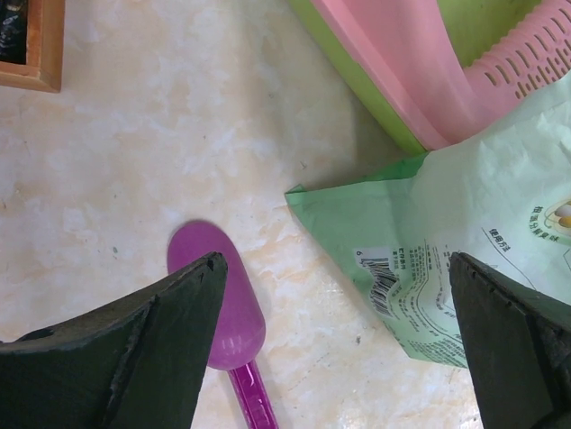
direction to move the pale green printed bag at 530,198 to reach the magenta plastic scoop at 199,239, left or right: left
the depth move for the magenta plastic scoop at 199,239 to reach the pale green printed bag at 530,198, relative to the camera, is closer
